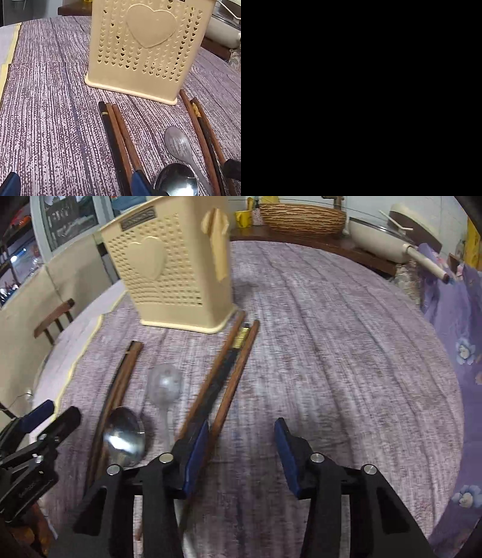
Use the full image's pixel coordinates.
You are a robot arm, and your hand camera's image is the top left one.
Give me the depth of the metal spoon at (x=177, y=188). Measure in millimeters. ~130 mm
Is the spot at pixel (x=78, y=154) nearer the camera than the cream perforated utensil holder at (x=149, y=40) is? Yes
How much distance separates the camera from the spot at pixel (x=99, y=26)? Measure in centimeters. ~20.4 cm
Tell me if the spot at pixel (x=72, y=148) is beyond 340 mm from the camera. No
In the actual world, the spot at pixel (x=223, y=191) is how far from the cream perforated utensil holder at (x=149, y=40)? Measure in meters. ~0.178 m
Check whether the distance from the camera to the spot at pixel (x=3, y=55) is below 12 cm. No
